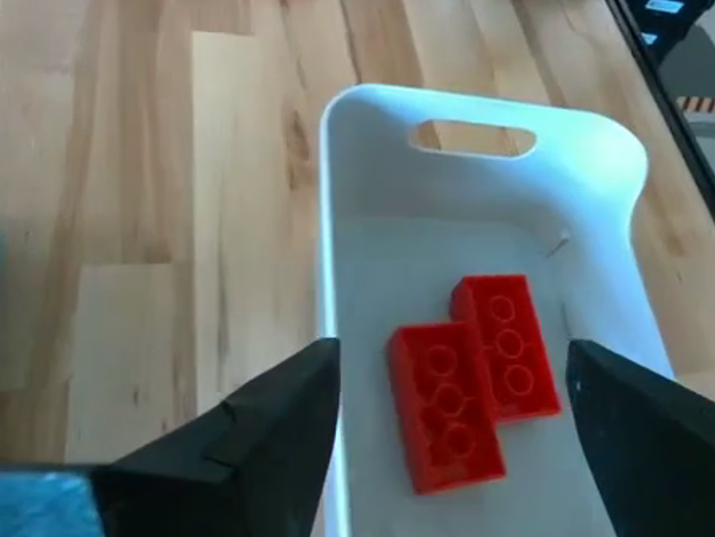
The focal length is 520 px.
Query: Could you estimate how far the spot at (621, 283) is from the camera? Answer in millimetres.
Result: 217 millimeters
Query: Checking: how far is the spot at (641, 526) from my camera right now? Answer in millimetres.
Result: 74 millimeters
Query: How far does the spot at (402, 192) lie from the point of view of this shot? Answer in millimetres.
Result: 241 millimeters
